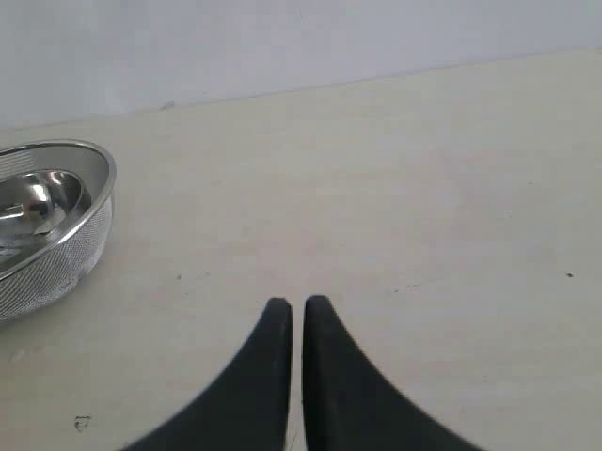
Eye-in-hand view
side shift to align with the strainer seen at (56, 244): left 161 mm
the strainer seen at (56, 244) camera distance: 315 mm
